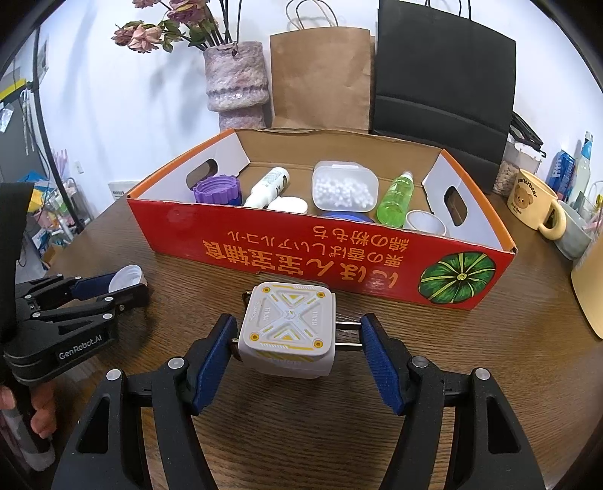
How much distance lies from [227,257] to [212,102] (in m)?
0.373

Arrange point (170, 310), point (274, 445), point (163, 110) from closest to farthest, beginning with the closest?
point (274, 445) → point (170, 310) → point (163, 110)

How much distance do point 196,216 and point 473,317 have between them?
236 millimetres

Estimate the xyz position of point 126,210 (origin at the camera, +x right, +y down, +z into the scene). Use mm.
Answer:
(-280, -72, 295)

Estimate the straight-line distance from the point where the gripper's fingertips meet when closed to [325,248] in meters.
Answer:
0.047

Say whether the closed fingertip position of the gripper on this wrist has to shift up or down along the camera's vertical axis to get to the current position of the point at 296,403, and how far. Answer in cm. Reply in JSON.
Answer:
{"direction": "down", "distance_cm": 5.2}

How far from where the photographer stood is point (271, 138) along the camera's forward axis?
323mm

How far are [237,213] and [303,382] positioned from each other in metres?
0.115

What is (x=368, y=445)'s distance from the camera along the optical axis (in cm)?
9.4

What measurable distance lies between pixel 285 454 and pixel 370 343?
0.081 m

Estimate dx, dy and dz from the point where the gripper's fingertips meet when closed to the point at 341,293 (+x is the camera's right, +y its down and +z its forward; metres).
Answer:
(0.032, -0.007, 0.047)

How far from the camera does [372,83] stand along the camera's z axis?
0.318 meters

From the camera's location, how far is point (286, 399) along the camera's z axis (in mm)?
120

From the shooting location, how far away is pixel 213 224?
158 mm

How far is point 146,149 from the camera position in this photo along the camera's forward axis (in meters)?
0.643

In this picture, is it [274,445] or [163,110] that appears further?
[163,110]

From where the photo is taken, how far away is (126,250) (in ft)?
0.734

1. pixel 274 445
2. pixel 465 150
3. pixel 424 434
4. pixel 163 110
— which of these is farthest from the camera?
pixel 163 110

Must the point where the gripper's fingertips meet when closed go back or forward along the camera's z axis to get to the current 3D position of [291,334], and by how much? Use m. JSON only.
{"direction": "back", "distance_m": 0.034}

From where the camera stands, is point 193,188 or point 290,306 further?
point 193,188

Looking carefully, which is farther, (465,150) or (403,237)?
(465,150)

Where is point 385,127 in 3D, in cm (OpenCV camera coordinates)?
(14.6, -21.4, 32.7)

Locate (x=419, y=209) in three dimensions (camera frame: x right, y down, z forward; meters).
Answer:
(0.155, -0.059, 0.264)

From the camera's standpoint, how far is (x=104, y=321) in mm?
96

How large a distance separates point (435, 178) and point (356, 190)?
146 mm

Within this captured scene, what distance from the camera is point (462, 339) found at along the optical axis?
0.137 meters

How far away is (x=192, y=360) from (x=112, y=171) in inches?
45.72
